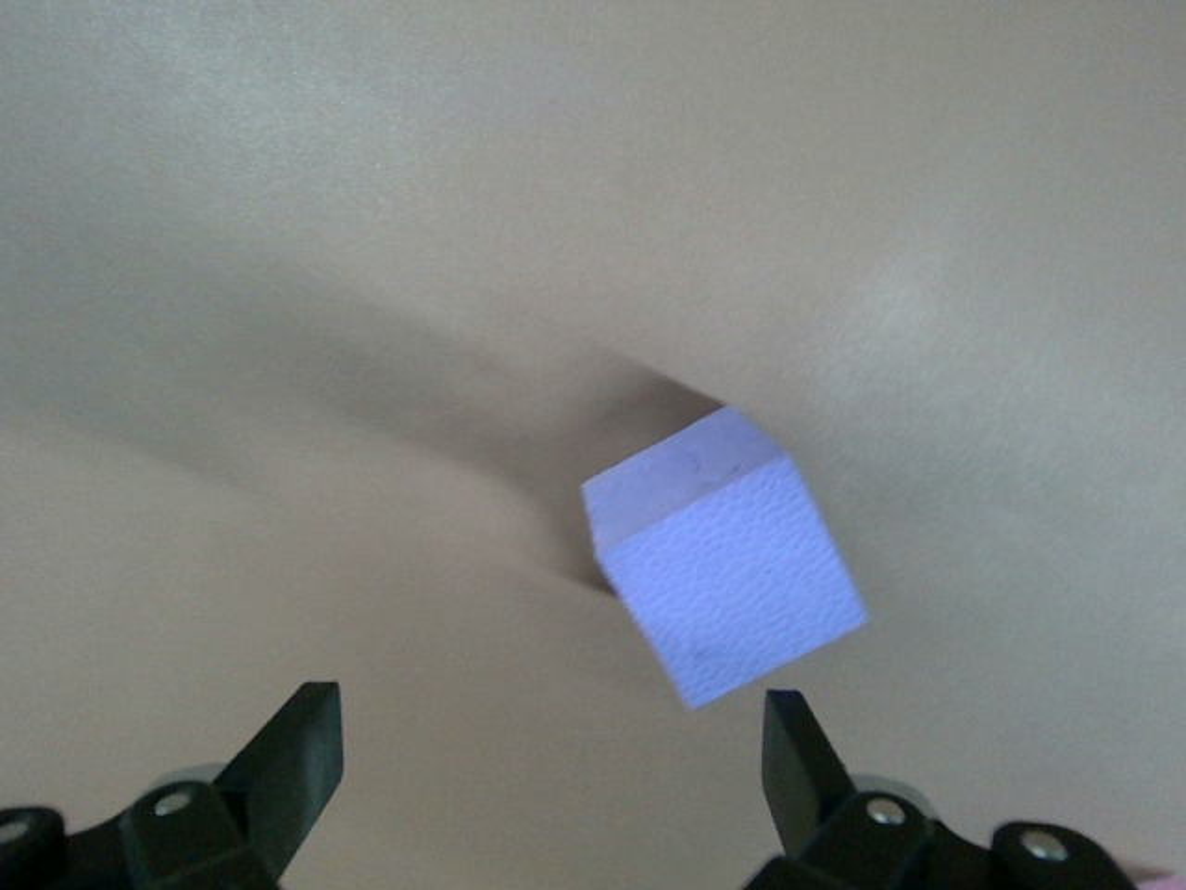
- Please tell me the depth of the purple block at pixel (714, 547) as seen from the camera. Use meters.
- ~0.201 m
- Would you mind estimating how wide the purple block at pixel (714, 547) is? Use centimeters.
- ~6.0 cm
